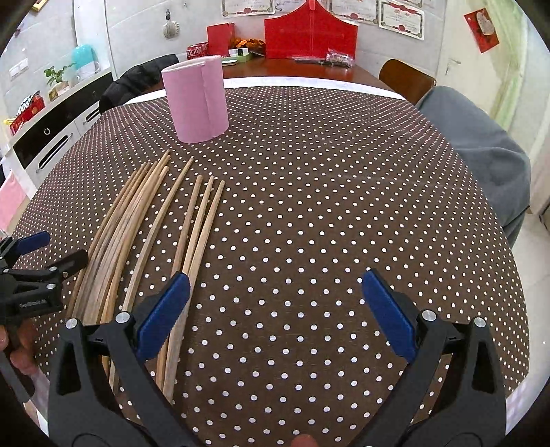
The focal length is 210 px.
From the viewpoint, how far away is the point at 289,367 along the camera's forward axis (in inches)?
4.05

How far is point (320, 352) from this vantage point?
0.108 metres

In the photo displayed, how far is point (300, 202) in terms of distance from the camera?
0.627ft

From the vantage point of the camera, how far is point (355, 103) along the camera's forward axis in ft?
1.174

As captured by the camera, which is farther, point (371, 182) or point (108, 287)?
point (371, 182)

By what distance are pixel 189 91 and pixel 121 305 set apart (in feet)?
0.778

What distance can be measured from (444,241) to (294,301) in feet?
0.507

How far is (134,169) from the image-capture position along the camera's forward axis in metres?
0.237

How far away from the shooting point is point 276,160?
0.232 m

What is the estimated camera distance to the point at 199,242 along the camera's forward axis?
0.159 metres

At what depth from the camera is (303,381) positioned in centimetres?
9.6

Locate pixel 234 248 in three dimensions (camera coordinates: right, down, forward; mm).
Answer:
(-32, 28, 162)

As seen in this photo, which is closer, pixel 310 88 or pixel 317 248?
pixel 317 248

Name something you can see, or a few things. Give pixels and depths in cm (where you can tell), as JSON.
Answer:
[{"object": "red stand", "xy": [311, 34], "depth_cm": 66.3}, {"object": "grey-covered chair", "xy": [481, 155]}]

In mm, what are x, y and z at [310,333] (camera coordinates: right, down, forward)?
(22, 76, 117)

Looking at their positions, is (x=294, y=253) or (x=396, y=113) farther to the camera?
(x=396, y=113)

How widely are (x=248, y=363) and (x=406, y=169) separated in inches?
10.15

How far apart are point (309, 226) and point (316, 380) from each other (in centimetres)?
11.7
